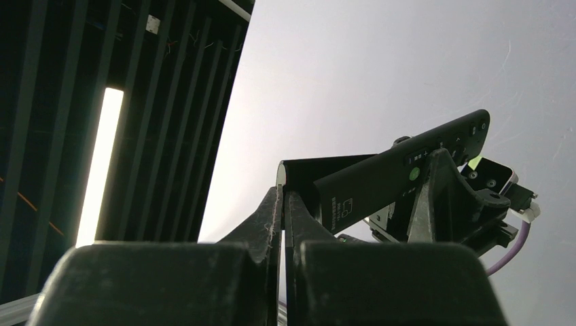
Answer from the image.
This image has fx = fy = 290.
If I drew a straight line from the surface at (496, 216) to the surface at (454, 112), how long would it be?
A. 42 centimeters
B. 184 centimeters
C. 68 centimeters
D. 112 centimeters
A. 42 centimeters
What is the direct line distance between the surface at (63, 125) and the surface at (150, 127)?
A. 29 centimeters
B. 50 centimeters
B. 50 centimeters
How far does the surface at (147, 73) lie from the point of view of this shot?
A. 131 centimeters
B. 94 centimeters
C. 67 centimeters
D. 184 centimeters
D. 184 centimeters
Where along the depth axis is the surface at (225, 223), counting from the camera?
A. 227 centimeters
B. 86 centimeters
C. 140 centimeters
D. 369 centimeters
B. 86 centimeters
